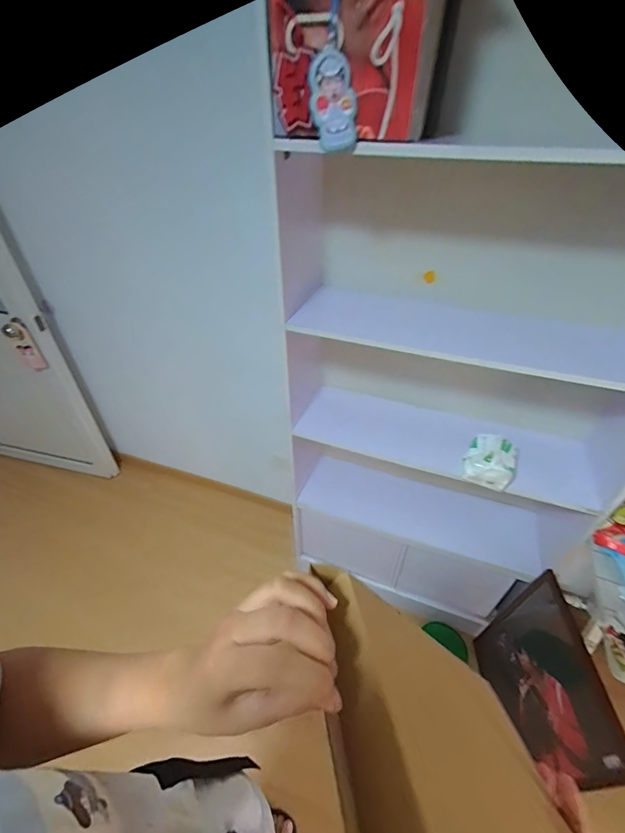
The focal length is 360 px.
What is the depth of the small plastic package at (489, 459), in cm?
88.0
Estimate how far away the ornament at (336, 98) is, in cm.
50.9
